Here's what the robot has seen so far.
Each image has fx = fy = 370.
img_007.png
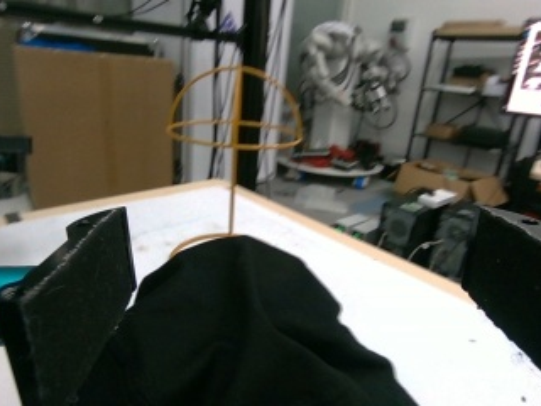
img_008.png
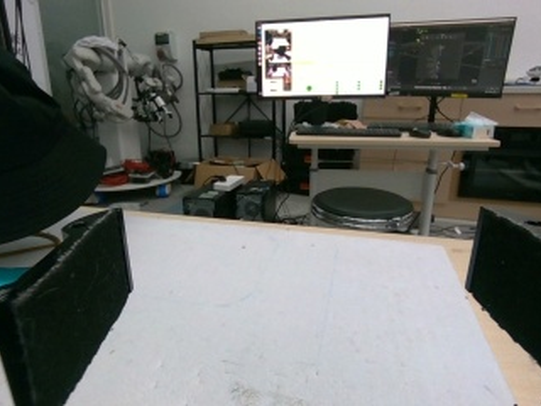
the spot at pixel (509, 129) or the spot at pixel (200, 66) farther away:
the spot at pixel (200, 66)
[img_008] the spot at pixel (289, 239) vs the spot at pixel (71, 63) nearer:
the spot at pixel (289, 239)
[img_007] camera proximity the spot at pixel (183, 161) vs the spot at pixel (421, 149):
the spot at pixel (183, 161)
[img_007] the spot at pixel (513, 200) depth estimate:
8.4 feet
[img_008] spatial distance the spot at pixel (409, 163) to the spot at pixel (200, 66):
6.9 feet
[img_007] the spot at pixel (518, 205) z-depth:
8.3 feet
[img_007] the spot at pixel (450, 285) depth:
1.6 feet
